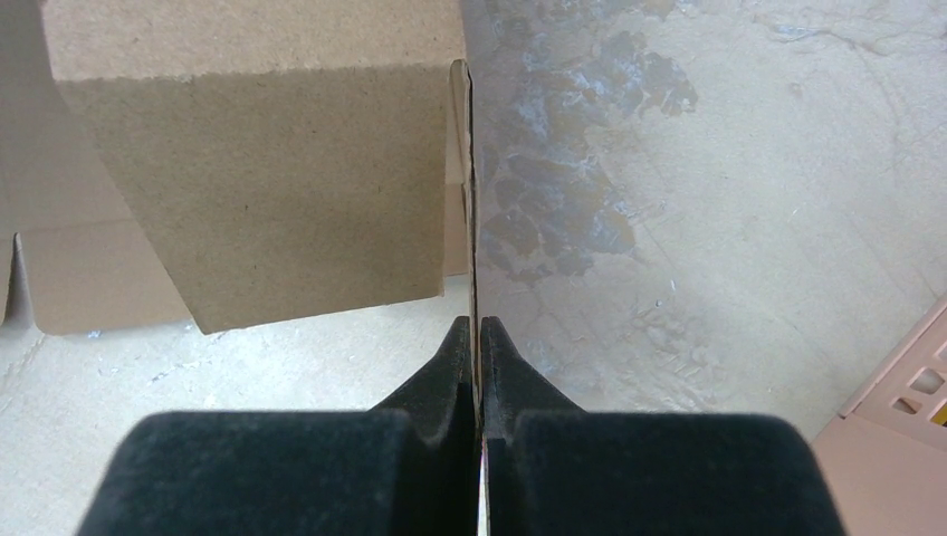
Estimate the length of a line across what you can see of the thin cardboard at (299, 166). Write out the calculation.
True size ≈ 5.9 cm
Edge pixels: (105, 166), (443, 166)
Size in the image = 443 − 105 = 338 px
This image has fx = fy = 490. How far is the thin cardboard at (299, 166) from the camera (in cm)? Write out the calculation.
Distance from the camera = focal length × true size ÷ size in the image = 490 × 5.9 ÷ 338 = 8.6 cm
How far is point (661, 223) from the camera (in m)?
0.265
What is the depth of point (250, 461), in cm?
3.2
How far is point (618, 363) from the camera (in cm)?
26.9
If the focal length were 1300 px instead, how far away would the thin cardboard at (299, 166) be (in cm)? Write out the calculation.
Distance from the camera = focal length × true size ÷ size in the image = 1300 × 5.9 ÷ 338 = 22.7 cm
